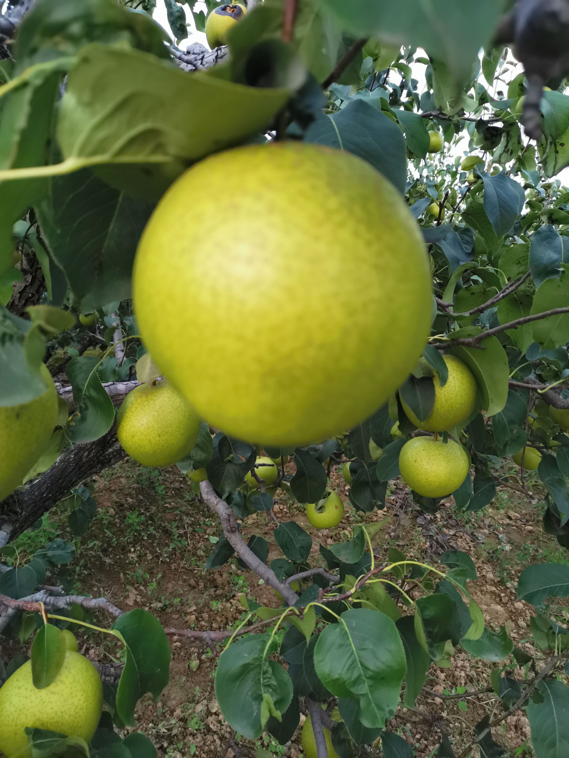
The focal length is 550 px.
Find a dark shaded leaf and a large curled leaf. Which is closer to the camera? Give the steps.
Dark shaded leaf: at (141, 661), depth ≈ 36.3 cm
Large curled leaf: at (153, 116), depth ≈ 17.7 cm
Comparison: 17.7 < 36.3
Closer: large curled leaf
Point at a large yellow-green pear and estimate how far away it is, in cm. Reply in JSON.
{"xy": [284, 285], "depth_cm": 16.9}
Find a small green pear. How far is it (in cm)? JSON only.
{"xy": [157, 424], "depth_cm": 43.0}
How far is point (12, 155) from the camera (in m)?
0.184
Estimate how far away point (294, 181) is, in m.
0.176
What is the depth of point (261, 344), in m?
0.172
